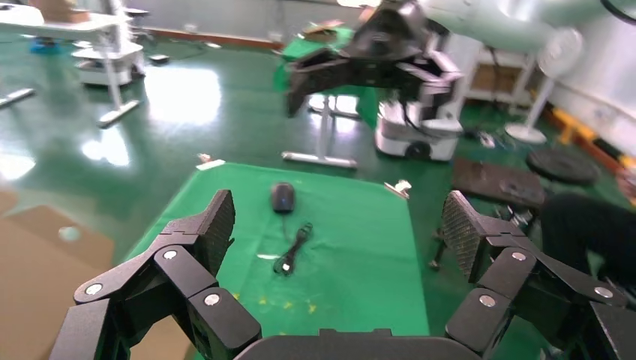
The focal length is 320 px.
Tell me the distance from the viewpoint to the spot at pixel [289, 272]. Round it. 65 centimetres
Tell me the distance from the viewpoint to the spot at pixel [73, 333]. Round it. 8 centimetres
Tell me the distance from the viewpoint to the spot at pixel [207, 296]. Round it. 9 centimetres
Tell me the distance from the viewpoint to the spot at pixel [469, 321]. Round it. 8 centimetres
